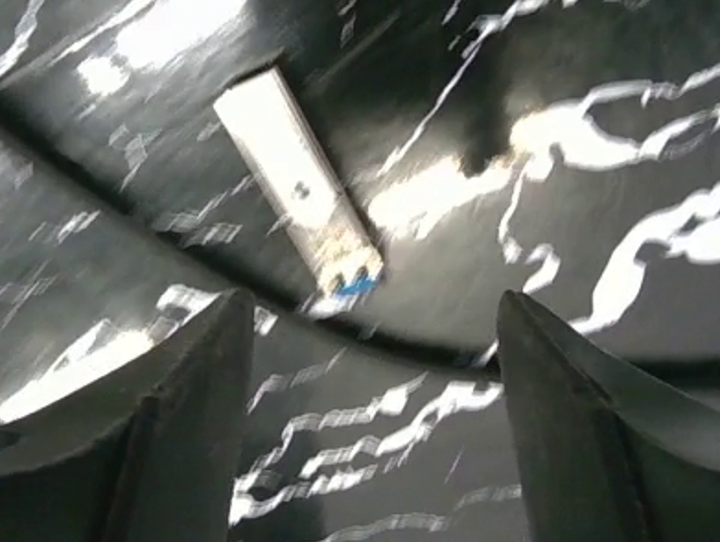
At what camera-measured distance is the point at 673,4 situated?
145mm

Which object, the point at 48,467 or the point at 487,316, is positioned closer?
the point at 48,467

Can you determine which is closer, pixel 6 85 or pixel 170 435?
pixel 170 435

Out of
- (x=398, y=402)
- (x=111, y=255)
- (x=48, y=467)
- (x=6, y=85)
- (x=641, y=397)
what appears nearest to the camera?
(x=48, y=467)

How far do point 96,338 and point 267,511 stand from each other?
0.084 m

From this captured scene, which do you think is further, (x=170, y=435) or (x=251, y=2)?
(x=251, y=2)

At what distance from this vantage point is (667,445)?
0.073 meters

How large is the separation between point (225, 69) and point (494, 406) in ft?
0.401

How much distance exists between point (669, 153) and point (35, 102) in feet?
0.480

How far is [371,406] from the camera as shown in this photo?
0.702 ft

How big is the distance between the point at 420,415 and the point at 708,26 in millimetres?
129

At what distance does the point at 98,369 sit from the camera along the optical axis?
0.681 ft

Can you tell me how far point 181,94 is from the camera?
16.0 centimetres

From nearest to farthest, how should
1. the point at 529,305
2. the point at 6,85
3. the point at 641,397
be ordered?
the point at 641,397, the point at 529,305, the point at 6,85

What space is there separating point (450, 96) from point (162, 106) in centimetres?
6.5

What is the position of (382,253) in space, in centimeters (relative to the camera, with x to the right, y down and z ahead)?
(0.6, -0.5, 18.3)

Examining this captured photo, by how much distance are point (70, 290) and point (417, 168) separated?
0.097 meters

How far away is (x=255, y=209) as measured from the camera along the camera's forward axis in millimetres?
177

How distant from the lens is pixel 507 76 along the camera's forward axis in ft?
0.510

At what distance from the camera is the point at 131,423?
0.085 m

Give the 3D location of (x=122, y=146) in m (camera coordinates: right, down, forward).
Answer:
(-0.055, -0.029, 0.168)

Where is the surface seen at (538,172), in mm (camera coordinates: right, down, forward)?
(42, -23, 169)

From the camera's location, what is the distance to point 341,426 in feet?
0.717
